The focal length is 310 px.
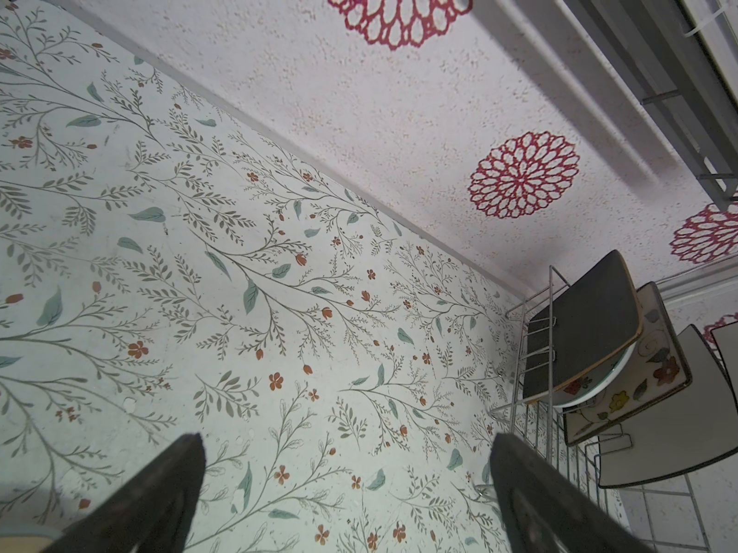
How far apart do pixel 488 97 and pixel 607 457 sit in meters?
0.590

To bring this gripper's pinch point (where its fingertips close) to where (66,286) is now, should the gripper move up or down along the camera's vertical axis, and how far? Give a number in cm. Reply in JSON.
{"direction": "up", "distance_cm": 4.3}

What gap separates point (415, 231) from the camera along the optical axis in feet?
1.972

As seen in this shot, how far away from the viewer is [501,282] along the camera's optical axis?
738mm

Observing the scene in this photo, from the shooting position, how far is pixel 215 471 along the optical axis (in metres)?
0.255

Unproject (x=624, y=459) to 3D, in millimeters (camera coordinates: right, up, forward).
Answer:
(408, -274, 529)

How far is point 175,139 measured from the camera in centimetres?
36.6

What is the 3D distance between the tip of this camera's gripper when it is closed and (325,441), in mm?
258

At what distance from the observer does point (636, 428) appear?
0.541m

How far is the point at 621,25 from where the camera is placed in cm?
30.2

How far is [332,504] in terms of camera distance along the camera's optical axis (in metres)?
0.302

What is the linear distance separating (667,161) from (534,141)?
8.37 inches

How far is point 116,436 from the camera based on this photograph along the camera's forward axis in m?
0.226

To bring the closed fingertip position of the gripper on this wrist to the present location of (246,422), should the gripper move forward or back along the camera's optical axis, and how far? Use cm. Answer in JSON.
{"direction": "forward", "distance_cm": 19.2}

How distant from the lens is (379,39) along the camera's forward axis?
1.341 feet

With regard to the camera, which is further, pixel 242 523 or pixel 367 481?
pixel 367 481

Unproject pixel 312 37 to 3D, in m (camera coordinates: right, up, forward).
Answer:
(-0.076, 0.298, 0.407)

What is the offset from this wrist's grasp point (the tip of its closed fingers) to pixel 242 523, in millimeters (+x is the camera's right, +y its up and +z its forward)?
(-98, -143, 158)

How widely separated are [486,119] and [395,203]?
20.4 centimetres

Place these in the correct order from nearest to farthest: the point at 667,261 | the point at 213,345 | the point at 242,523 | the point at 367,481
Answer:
the point at 242,523 < the point at 213,345 < the point at 367,481 < the point at 667,261

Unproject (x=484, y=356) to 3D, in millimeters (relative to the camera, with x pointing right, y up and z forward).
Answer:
(198, -132, 557)

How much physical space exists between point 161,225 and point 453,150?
441mm

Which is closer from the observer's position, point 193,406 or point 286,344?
point 193,406

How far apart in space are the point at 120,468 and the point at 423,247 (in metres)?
0.503

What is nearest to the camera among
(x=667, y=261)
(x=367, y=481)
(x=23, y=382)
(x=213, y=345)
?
(x=23, y=382)

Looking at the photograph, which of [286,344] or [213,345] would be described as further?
[286,344]

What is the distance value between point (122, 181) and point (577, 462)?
73.9 cm
